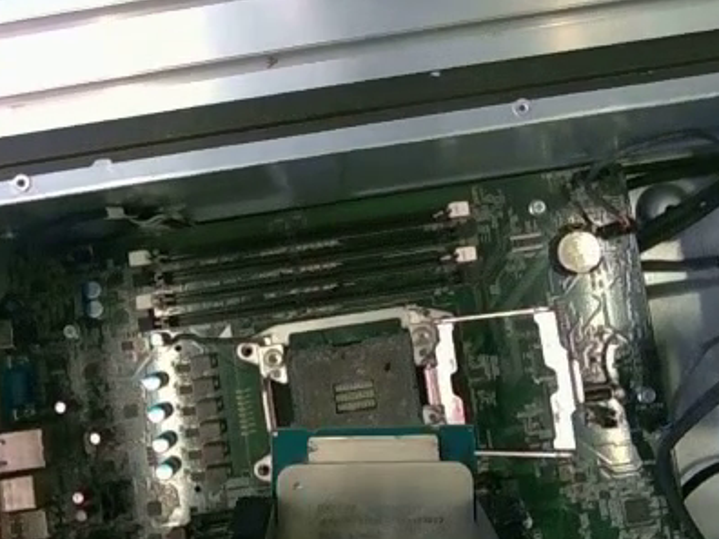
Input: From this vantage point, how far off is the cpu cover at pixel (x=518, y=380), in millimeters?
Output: 341 mm.
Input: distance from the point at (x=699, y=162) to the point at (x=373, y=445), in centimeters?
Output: 27.3 cm.
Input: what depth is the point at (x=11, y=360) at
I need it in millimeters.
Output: 332 mm.
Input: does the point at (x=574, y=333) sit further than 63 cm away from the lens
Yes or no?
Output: No.
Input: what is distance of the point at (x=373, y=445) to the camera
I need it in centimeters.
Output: 16.6 cm.
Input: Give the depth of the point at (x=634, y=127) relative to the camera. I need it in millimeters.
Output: 280 mm.
